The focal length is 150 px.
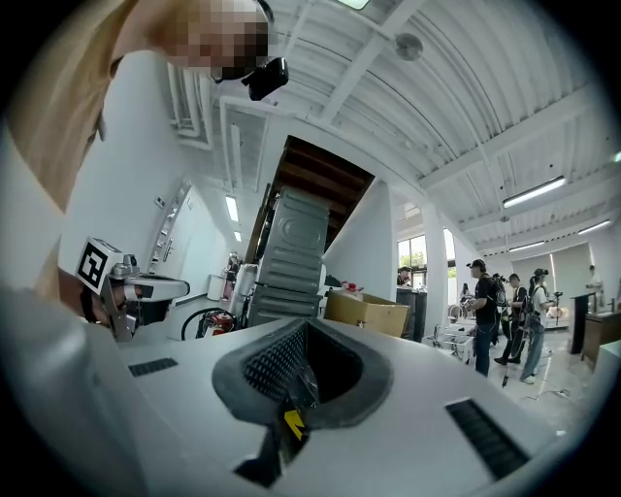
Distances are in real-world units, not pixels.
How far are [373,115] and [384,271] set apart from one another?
172.7 cm

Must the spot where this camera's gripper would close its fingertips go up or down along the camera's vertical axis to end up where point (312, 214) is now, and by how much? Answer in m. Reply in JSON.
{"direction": "up", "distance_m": 0.343}

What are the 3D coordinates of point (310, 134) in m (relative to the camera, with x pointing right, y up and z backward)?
(0.012, 1.196, -1.334)

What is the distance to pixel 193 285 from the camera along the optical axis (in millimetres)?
3002

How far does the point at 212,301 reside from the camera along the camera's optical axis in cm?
368.8

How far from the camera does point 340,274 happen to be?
7.658 ft

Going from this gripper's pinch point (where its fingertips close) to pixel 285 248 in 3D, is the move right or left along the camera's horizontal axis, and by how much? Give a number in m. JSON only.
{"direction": "left", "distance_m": 0.179}

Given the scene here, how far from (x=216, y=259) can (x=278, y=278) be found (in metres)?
4.152

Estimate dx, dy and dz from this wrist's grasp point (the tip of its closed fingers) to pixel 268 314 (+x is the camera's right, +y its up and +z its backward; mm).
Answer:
(-290, -435, -866)

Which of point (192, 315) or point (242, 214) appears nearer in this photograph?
point (192, 315)

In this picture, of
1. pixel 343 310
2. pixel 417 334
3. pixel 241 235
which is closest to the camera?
pixel 343 310

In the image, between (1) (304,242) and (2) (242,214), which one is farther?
(2) (242,214)

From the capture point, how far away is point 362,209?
2181 mm

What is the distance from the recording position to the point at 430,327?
4.916 ft

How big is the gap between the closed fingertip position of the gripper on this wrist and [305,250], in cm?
107.1

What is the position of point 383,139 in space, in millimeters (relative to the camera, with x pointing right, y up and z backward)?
(890, 1297, -1421)

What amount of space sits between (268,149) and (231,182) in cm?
110.8

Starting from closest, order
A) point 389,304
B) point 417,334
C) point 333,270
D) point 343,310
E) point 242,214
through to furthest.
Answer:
point 343,310, point 389,304, point 417,334, point 333,270, point 242,214

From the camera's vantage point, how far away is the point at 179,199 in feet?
5.540

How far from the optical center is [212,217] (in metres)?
3.359

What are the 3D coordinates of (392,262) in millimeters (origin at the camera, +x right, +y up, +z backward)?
(918, -175, -1498)

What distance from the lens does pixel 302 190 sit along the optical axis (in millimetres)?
2106

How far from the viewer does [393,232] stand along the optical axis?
62.90 inches

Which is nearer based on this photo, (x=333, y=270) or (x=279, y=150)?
(x=279, y=150)

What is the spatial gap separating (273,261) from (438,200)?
2.793 meters

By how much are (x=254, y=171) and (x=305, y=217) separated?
1.499 m

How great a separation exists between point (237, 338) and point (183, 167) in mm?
2648
